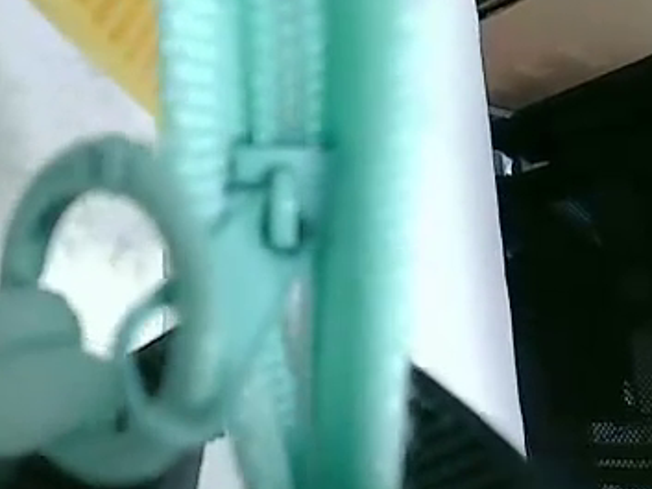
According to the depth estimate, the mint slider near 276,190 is 3.6 inches from the camera.
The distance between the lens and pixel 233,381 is 3.6 inches.
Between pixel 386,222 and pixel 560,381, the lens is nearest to pixel 386,222.
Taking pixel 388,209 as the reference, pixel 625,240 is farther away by 23.0 inches.
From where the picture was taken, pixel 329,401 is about 3.7 inches away.
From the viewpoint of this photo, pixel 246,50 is 3.7 inches away.
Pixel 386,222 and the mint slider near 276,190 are 0.5 inches apart.
